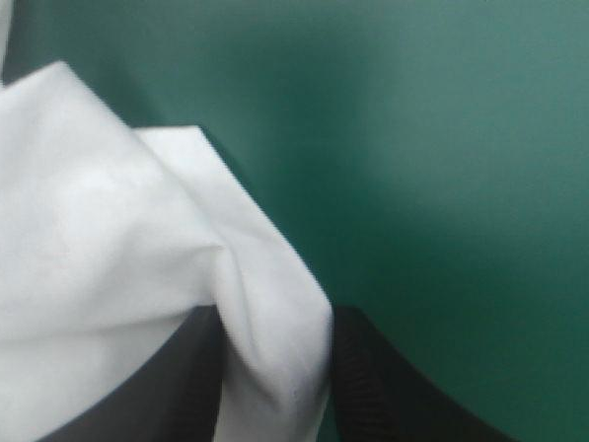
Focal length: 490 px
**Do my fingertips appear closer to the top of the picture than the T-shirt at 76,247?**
no

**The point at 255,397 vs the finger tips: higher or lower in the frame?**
lower

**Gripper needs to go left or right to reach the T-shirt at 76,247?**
left

